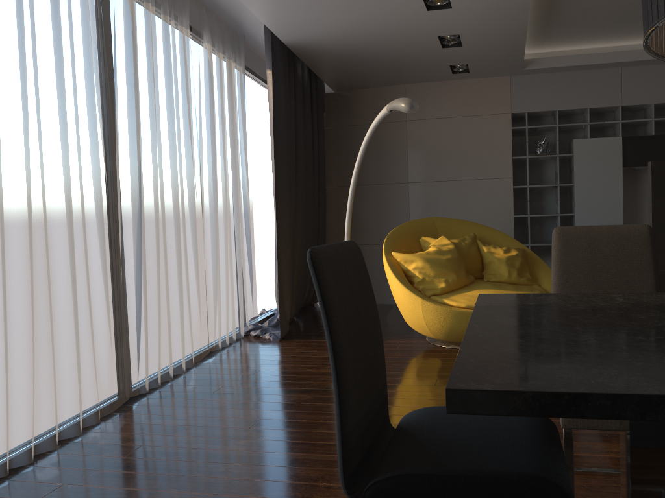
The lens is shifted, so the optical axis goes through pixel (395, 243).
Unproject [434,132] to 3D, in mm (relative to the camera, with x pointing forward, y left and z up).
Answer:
(6370, -441, 1237)

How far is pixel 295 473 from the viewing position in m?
2.31

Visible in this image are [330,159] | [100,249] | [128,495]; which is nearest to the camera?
[128,495]

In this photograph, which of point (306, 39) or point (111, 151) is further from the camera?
point (306, 39)

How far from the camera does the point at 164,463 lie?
2449 mm

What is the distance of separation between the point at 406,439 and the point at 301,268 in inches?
176

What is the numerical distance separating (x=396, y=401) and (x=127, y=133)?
217 centimetres

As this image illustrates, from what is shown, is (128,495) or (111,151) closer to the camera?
(128,495)

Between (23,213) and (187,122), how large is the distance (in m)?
1.71

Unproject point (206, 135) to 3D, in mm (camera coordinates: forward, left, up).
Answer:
(4388, 1452, 827)

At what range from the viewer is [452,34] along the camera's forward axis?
4681 mm

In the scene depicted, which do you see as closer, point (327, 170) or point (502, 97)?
point (502, 97)

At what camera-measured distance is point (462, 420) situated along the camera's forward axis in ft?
4.88

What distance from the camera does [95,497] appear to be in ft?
7.10

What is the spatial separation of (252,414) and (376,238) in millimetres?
3778

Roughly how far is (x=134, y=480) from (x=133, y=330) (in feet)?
3.92

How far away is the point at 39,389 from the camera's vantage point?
2.57 meters

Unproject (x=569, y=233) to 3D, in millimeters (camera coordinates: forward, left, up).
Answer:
(2211, -675, 37)

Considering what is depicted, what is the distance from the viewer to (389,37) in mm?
4730

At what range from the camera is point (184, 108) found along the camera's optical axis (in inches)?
157

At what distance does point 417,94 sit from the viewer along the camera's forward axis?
638 centimetres

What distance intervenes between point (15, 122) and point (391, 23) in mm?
2766

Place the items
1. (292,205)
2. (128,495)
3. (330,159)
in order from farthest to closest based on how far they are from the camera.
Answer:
(330,159)
(292,205)
(128,495)
